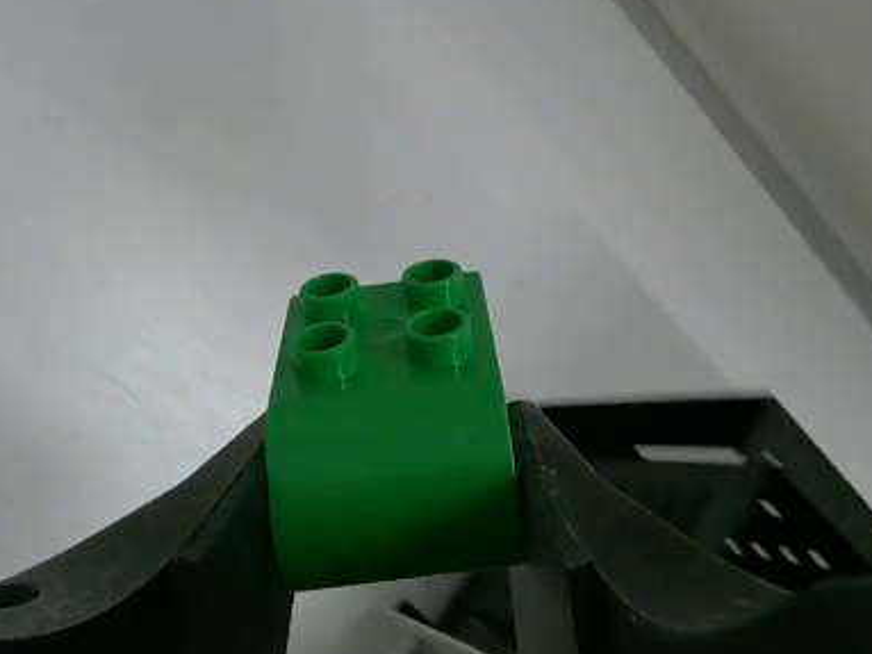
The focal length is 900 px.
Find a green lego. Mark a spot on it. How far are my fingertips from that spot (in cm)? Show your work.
Where the fingertips would meet: pixel (405, 421), depth ≈ 14.9 cm
Green lego: pixel (390, 452), depth ≈ 11.4 cm
Forward = object depth − fingertip depth = 11.4 − 14.9 = -3.5 cm
Right of the fingertips ≈ -0.1 cm
Down from the fingertips ≈ -0.1 cm
Straight-line distance = √(forward² + right² + down²) = √((-3.5)² + (-0.1)² + (-0.1)²) = 3.5 cm
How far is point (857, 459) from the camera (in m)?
0.48
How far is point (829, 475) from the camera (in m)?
0.28
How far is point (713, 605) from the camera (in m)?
0.07
